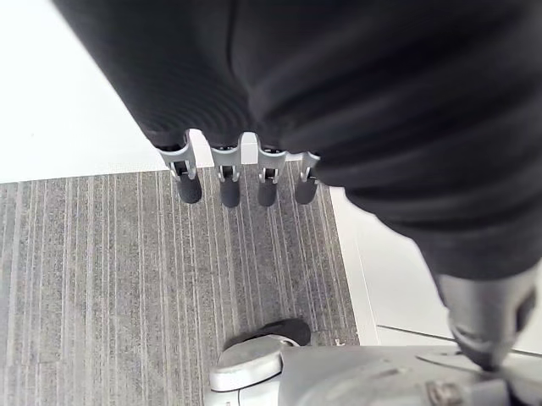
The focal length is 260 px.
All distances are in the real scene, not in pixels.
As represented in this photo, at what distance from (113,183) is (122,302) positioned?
0.265 meters

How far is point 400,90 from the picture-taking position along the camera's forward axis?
0.163ft

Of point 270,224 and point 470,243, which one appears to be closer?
point 470,243

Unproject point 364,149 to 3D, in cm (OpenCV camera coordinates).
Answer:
(2.1, -1.5, 6.4)

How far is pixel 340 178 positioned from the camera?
0.076m

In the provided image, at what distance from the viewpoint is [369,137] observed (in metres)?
0.060

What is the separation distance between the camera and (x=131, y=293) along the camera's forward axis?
1.773ft

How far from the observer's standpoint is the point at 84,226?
564 millimetres

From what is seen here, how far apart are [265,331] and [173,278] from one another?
0.744 ft

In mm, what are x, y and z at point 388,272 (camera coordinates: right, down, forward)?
(190, 109, 447)

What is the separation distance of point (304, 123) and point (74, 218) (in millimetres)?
680

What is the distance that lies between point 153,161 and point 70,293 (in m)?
0.323

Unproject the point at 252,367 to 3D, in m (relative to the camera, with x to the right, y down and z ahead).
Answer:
(-0.029, 0.173, 0.282)

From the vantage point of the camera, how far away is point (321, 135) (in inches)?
2.64

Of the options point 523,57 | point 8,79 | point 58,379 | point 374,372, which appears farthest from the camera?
point 58,379

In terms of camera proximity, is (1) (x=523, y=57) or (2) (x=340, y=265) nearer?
(1) (x=523, y=57)

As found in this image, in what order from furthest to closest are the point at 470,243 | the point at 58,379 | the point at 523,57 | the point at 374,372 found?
the point at 58,379 > the point at 374,372 > the point at 470,243 > the point at 523,57

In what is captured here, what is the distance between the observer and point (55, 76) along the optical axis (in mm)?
370

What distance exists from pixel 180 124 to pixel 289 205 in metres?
0.521

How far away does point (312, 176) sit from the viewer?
0.478 ft

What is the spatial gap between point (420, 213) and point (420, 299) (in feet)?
1.219

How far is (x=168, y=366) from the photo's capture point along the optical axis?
51.7cm

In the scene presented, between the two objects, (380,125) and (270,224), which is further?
(270,224)
